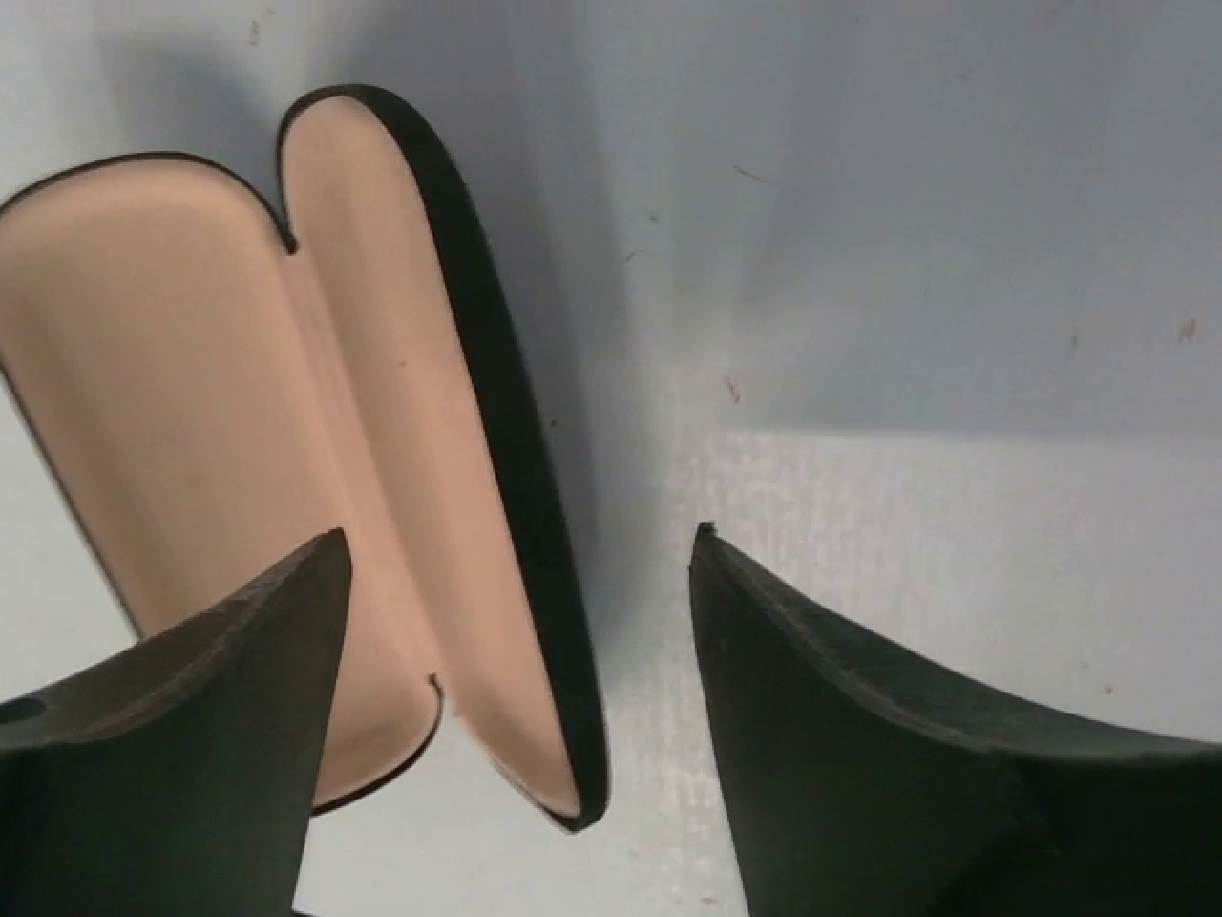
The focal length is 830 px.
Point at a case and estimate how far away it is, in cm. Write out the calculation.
Pixel: (264, 367)
Opposite edges: (105, 569), (538, 431)
Size in pixels = √((538 - 105)² + (569 - 431)²) = 454 px
Actual size ≈ 9.8 cm
Distance from the camera = focal length · actual size / size in pixels = 830 · 9.8 / 454 = 17.9 cm
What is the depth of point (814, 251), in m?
0.151
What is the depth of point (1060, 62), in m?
0.128
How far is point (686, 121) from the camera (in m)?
0.148
